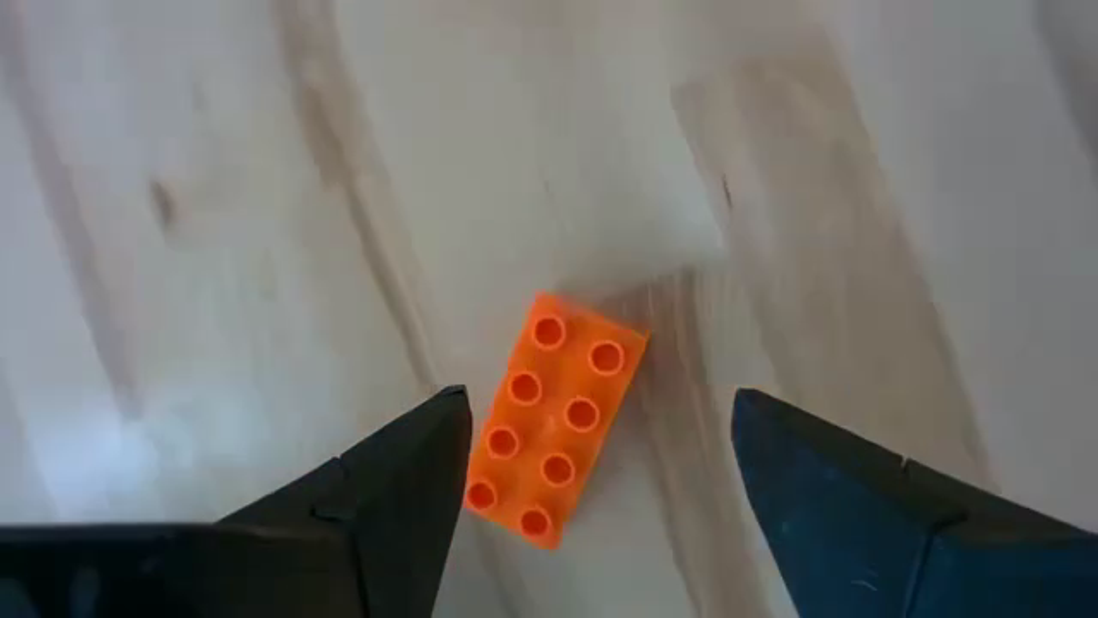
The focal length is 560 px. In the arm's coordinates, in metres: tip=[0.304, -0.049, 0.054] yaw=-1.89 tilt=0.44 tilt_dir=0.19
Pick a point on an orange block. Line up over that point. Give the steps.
Orange block: pixel (553, 421)
Where the gripper would land: (622, 393)
Error right in the image ≈ -0.018 m
Error up in the image ≈ -0.008 m
Image right, in the arm's axes = (cos(yaw), sin(yaw)) = (cos(-1.89), sin(-1.89)) = (-0.314, -0.949)
Image up, in the arm's axes = (-sin(yaw), cos(yaw)) = (0.949, -0.314)
Move = error right × image right + error up × image up = -0.018 × (-0.314, -0.949) + (-0.008) × (0.949, -0.314) = (-0.002, 0.020) m
Target = tip + move = (0.304, -0.049) + (-0.002, 0.020) = (0.302, -0.029) m
Length of the move = √((-0.002)² + 0.020²) = 0.02010 m
Lined up before moving (within 0.02 m)? 0.02010 ≥ 0.02, so no
